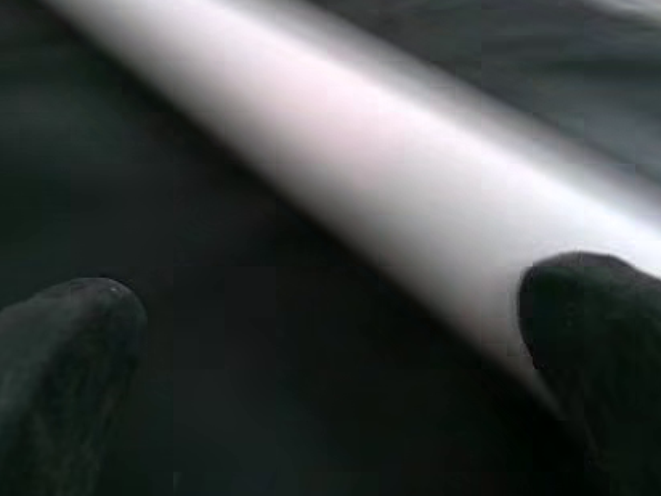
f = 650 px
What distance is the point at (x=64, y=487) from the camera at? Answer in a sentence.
The point at (x=64, y=487) lies at roughly 6.9 cm from the camera.

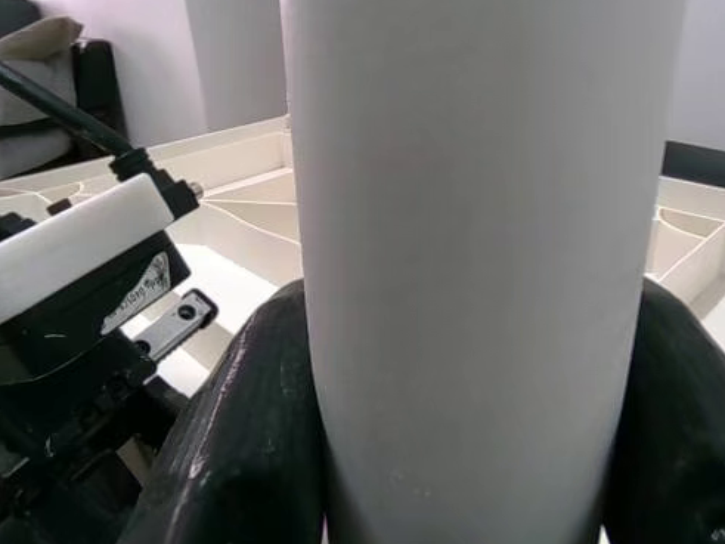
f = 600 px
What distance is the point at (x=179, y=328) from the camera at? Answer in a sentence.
The point at (x=179, y=328) lies at roughly 19.9 cm from the camera.

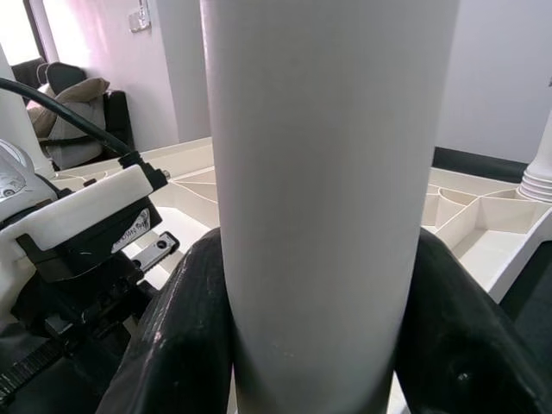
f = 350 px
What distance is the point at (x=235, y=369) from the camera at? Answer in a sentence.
The point at (x=235, y=369) lies at roughly 6.8 cm from the camera.

